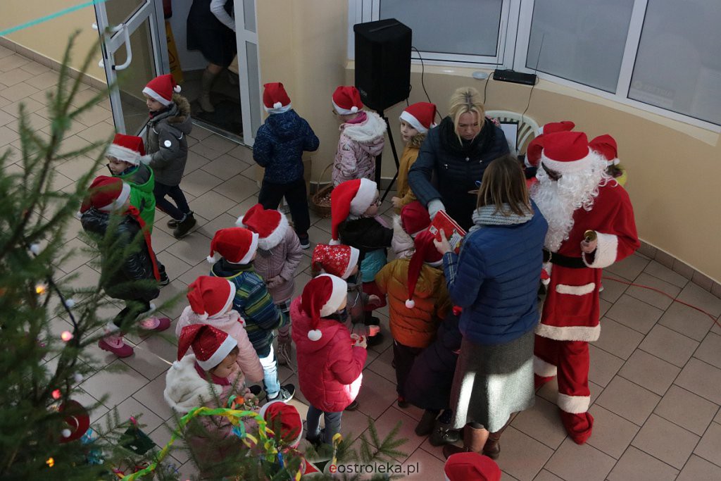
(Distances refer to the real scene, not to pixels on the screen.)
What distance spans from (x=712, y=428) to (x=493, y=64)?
121 inches

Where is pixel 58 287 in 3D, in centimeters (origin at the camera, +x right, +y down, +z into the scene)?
(-72, 11, 170)

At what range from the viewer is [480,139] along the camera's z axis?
4086 millimetres

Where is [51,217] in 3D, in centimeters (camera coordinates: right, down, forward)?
(-67, -5, 153)

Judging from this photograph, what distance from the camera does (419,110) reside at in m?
4.57

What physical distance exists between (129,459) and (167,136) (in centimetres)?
337

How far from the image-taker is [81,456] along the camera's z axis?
1.73 metres

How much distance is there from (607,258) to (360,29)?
2493mm

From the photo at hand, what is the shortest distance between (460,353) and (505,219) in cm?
76

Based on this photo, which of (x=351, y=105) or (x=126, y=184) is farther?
(x=351, y=105)

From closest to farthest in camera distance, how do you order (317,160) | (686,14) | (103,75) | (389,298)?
(389,298), (686,14), (317,160), (103,75)

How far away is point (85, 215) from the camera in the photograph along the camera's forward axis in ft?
12.9

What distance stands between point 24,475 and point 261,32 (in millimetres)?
4416

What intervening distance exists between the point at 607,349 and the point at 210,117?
14.5 feet

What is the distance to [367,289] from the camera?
4.34m

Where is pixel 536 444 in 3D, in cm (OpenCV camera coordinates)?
(99, 114, 396)

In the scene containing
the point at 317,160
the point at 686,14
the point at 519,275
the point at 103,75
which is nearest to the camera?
the point at 519,275

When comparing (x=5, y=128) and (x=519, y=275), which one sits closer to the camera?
(x=519, y=275)

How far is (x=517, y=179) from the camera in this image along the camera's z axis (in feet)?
9.89

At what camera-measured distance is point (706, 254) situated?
16.3 feet

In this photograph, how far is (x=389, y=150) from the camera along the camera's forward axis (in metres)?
5.88

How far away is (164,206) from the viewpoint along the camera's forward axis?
5.26 m

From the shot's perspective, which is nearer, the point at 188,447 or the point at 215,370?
the point at 188,447
